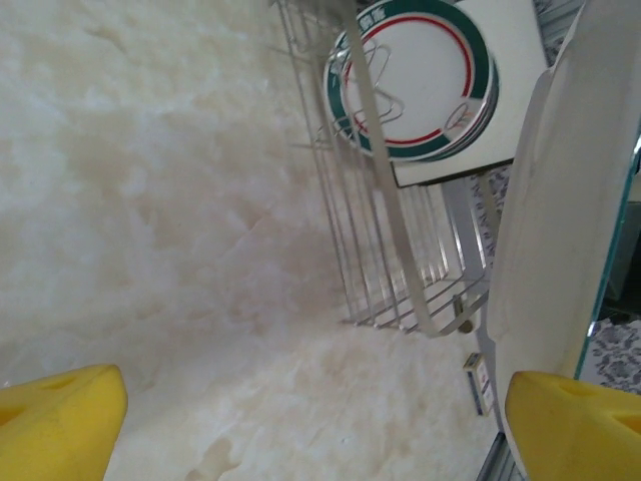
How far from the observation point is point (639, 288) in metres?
0.237

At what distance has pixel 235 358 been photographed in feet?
1.006

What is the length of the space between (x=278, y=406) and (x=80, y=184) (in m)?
0.226

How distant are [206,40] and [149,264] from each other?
211 mm

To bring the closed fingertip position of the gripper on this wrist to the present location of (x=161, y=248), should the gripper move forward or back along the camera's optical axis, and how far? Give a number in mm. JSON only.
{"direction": "forward", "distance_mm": 183}

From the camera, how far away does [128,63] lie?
28.4cm

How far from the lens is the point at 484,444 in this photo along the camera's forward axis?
25.97 inches

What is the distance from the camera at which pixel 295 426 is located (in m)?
0.341

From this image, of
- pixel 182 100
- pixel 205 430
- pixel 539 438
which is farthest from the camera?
pixel 182 100

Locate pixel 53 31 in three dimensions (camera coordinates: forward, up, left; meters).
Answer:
(0.247, 0.134, 0.165)

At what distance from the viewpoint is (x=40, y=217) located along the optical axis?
0.222m

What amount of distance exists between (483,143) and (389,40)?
175 millimetres

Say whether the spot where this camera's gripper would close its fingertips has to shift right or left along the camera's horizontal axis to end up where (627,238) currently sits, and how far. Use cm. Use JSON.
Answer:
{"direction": "right", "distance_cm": 17.8}

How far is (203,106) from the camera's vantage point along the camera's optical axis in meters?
0.331

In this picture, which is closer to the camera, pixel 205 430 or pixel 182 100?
pixel 205 430

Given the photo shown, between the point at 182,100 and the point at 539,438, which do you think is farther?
the point at 182,100

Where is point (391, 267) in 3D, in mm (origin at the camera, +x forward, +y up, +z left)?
(529, -31, -103)

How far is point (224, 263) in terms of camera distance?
316 millimetres

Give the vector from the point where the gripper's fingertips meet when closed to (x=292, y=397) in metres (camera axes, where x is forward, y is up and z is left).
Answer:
(0.251, -0.100, 0.019)

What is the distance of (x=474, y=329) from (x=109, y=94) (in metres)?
0.627

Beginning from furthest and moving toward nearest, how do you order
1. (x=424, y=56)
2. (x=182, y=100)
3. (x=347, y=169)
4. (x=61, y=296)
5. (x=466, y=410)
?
1. (x=466, y=410)
2. (x=347, y=169)
3. (x=424, y=56)
4. (x=182, y=100)
5. (x=61, y=296)

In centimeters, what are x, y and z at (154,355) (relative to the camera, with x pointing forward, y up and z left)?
(25.8, -7.3, 10.5)

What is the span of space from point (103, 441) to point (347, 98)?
430mm

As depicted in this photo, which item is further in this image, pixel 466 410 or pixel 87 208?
pixel 466 410

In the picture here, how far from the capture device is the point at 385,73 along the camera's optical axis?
17.59 inches

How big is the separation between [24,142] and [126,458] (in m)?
0.193

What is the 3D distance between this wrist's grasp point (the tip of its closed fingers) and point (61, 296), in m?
0.194
